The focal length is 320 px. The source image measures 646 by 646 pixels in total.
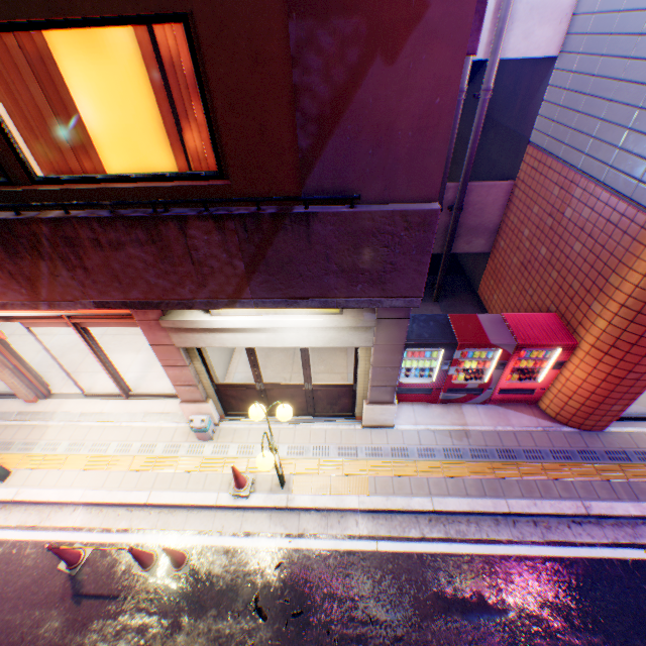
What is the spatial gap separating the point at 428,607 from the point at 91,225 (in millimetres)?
7107

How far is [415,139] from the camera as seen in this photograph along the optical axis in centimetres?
278

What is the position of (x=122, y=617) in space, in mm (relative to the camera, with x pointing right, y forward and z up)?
(-3235, 5215, -4750)

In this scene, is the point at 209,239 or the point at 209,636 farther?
the point at 209,636

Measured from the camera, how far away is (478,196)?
8.70 m

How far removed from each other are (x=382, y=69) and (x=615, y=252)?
17.4 feet

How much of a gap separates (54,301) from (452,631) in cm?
735

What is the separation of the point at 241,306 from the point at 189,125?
8.04 feet

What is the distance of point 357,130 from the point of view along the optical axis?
2750 mm

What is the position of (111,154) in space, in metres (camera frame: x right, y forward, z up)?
(-3.06, 4.68, 2.43)

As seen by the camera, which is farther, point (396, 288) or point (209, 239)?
point (396, 288)

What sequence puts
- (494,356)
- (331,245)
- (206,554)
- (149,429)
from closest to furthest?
(331,245)
(206,554)
(494,356)
(149,429)

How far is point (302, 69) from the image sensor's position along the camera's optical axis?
2488 mm

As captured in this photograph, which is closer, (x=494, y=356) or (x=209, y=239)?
(x=209, y=239)

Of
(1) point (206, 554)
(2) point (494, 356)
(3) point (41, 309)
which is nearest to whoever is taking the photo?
(3) point (41, 309)

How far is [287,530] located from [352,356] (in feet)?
14.4

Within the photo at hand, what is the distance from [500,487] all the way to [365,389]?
3.16 meters

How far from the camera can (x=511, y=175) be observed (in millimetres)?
8562

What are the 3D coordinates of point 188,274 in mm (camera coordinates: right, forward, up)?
(-1520, 3643, 552)

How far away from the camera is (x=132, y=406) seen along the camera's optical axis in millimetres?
7988

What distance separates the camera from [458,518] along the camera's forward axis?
607 cm

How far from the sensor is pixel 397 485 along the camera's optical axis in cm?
637

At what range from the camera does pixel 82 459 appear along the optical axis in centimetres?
699
